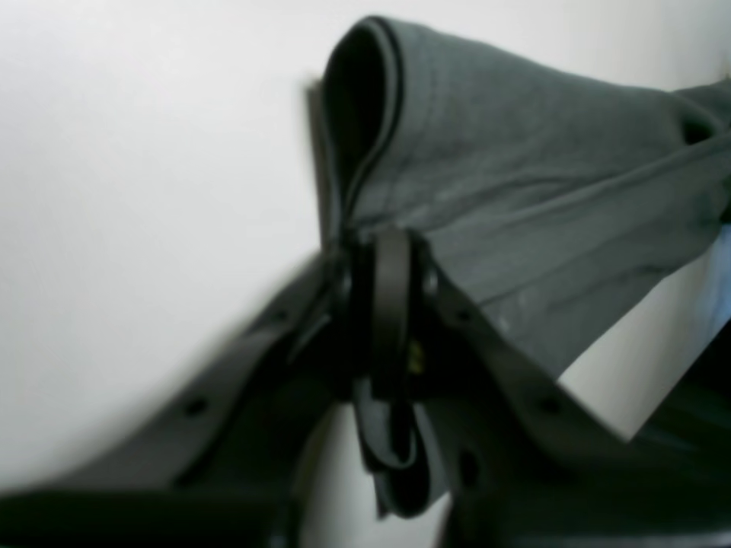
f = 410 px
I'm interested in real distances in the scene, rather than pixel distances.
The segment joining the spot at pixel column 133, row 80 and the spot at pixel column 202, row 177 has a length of 1.0 inches.
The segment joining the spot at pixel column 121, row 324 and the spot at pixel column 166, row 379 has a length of 0.7 inches.
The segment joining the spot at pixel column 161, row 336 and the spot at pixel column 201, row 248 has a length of 1.0 inches.
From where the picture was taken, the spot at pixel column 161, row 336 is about 4.2 inches away.
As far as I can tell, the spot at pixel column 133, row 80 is 3.8 inches from the camera.
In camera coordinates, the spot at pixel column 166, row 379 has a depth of 4.3 inches.
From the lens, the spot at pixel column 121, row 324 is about 4.0 inches away.
